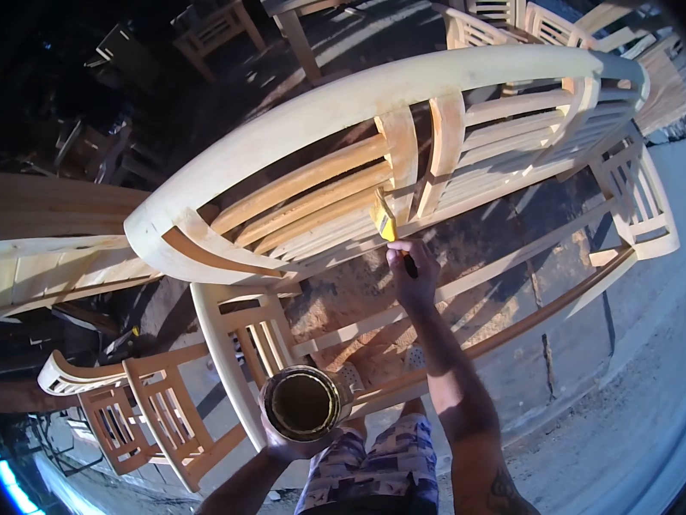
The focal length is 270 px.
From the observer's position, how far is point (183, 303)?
1.52 metres

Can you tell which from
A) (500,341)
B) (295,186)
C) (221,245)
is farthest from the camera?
(500,341)

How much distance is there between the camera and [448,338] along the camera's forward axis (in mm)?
387

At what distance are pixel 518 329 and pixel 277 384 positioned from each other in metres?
0.84

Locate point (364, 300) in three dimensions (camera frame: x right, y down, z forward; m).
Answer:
(0.105, 0.207, 1.275)

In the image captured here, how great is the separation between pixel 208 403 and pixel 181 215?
148.3 cm

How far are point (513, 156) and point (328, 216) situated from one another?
0.53 meters

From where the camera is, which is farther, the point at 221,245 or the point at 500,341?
the point at 500,341

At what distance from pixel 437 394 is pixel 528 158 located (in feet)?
2.32

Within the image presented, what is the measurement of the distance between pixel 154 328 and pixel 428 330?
6.361ft

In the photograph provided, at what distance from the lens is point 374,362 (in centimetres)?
120.3

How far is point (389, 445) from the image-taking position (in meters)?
0.62

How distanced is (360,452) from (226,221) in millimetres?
764

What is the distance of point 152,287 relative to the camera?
5.366ft

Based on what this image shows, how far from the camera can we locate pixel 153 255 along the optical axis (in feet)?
1.34

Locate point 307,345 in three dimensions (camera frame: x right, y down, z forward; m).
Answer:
(-0.121, 0.296, 0.851)

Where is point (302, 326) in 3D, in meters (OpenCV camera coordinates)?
(-0.200, 0.341, 1.271)

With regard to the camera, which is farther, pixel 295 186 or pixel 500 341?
pixel 500 341

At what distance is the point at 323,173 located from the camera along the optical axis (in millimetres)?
391

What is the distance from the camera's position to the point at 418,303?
402 mm

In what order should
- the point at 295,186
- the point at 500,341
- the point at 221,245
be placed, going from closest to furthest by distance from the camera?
the point at 295,186, the point at 221,245, the point at 500,341

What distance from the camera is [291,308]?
4.246 ft
